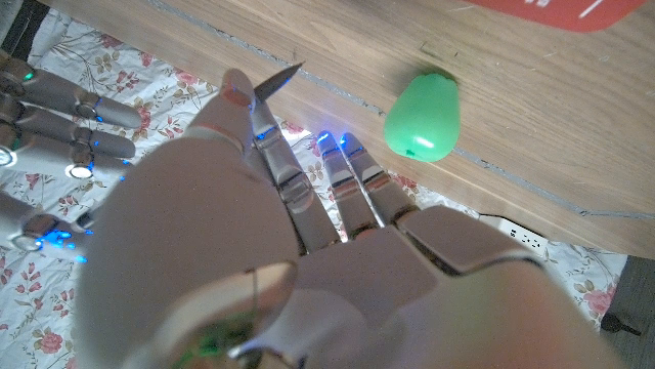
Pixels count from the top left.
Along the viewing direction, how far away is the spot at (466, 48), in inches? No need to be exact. 7
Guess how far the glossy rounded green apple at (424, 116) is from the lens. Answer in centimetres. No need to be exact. 20
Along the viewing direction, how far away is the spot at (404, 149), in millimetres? 221
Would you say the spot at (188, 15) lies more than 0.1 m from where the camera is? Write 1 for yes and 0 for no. 1
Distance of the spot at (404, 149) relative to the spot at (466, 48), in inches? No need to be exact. 3
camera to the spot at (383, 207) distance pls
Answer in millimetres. 117
